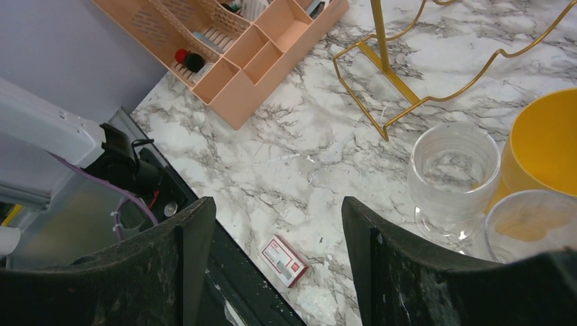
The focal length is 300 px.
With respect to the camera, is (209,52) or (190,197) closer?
(190,197)

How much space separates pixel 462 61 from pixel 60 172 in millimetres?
905

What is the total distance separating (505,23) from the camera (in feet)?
1.395

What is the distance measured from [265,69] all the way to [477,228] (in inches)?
16.34

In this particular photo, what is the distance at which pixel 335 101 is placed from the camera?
49.4 centimetres

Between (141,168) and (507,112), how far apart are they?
574mm

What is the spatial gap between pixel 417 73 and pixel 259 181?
30.2cm

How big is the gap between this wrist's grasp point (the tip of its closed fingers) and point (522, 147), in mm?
216

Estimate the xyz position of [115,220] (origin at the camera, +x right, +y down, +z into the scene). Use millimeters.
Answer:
(-352, 112, 590)

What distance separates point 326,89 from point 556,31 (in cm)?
32.1

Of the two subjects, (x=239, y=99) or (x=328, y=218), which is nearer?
(x=328, y=218)

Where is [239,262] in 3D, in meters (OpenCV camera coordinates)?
(-0.078, 0.149, 0.450)

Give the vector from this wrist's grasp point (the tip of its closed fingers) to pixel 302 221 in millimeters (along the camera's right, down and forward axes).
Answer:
(23, 65, 284)

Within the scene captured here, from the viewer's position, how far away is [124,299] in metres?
0.068

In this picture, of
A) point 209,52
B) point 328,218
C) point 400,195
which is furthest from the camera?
point 209,52

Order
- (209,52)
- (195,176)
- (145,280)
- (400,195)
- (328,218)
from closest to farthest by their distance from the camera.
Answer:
(145,280)
(400,195)
(328,218)
(195,176)
(209,52)

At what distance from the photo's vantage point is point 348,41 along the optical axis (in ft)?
1.750

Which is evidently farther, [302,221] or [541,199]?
[302,221]

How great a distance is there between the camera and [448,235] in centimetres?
35.1

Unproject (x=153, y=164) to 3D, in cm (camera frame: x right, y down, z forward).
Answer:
(-28.3, -0.2, 60.9)

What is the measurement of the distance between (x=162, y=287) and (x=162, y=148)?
0.592m

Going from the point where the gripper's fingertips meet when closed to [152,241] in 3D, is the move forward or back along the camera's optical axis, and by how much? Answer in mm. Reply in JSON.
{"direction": "back", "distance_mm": 60}

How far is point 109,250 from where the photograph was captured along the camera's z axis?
0.085 meters

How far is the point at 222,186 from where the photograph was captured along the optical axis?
521mm

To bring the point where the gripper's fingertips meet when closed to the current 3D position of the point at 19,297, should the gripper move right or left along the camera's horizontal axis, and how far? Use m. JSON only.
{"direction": "left", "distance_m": 0.037}

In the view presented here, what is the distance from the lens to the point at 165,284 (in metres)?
0.089

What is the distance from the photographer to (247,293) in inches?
16.79
